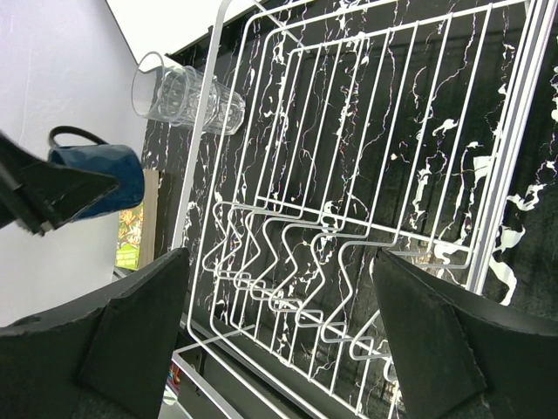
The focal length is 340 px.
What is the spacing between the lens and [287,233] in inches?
16.72

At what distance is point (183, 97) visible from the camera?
17.23 inches

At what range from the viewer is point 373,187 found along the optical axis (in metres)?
0.347

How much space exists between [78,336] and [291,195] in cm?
36.3

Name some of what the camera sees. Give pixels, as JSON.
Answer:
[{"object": "clear ribbed glass", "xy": [179, 94]}]

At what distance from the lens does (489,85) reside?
0.281 m

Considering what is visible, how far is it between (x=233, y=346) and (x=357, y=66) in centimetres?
35.4

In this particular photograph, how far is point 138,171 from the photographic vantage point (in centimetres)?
42.0

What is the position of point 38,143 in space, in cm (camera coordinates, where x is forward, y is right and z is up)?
(65.3, -47.1, 13.5)

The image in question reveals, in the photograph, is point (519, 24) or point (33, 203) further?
point (33, 203)

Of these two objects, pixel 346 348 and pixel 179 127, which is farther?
pixel 179 127

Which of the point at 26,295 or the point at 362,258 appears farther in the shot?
the point at 26,295

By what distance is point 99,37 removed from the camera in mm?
689

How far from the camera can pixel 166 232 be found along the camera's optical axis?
64.3 centimetres

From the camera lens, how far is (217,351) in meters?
0.491

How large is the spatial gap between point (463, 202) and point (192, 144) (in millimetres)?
279

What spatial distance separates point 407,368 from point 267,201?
329mm

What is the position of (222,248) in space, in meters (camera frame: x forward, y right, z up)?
(0.513, -0.089, -0.053)
